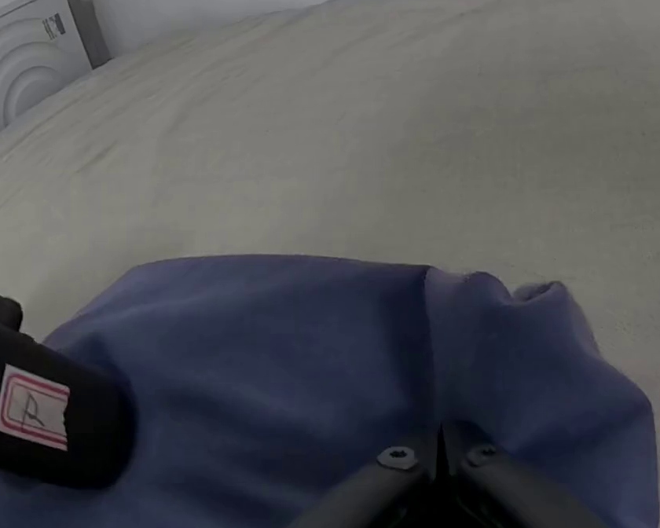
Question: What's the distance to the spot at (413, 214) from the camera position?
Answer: 8.1 inches.

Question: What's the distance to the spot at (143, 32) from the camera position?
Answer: 52.5 inches.

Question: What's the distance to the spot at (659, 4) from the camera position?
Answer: 14.2 inches.

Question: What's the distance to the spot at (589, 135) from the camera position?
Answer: 8.3 inches.

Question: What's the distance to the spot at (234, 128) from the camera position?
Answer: 14.1 inches.

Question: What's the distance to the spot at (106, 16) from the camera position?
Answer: 52.7 inches.

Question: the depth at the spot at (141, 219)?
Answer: 11.3 inches.

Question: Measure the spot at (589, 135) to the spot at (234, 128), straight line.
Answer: 10.6 inches.

